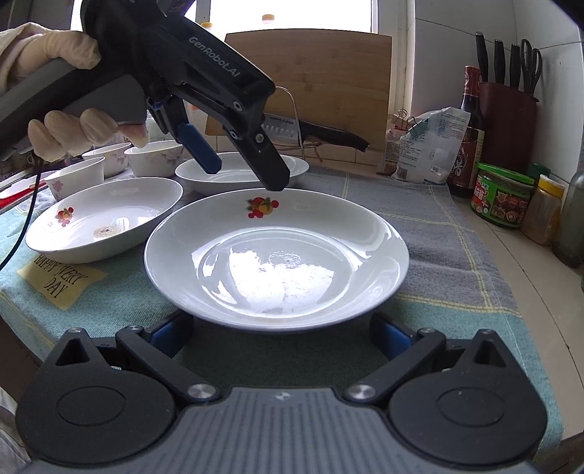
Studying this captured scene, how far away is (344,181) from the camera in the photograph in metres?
0.42

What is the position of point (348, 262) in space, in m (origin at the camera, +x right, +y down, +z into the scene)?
(0.051, 0.009, 0.203)

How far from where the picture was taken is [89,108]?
0.357 feet

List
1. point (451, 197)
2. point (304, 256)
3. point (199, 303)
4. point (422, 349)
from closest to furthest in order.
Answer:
point (422, 349) → point (199, 303) → point (304, 256) → point (451, 197)

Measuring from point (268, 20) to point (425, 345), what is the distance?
70.6 centimetres

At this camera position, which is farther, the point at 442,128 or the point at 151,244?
the point at 442,128

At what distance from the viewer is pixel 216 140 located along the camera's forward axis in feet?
2.02

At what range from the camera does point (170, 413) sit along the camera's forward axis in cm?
4.6

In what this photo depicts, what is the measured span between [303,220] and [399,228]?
0.363 ft

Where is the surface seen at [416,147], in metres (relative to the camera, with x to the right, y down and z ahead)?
(0.236, -0.181, 0.411)

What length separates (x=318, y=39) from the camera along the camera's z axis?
41.8cm

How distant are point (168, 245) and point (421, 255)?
0.21 m

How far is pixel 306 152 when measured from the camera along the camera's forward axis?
0.53 meters

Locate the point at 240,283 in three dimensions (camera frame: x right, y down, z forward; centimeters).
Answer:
(-2.8, 2.2, 18.5)

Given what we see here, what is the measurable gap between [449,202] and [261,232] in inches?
12.27

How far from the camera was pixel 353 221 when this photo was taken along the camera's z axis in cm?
23.0

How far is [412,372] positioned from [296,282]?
0.13m

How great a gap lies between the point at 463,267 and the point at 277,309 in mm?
177

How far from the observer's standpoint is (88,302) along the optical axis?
0.16 meters

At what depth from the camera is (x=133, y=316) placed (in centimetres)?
15.4

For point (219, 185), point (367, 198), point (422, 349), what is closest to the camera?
point (422, 349)

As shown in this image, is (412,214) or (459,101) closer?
(412,214)

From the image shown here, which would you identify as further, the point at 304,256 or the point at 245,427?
the point at 304,256
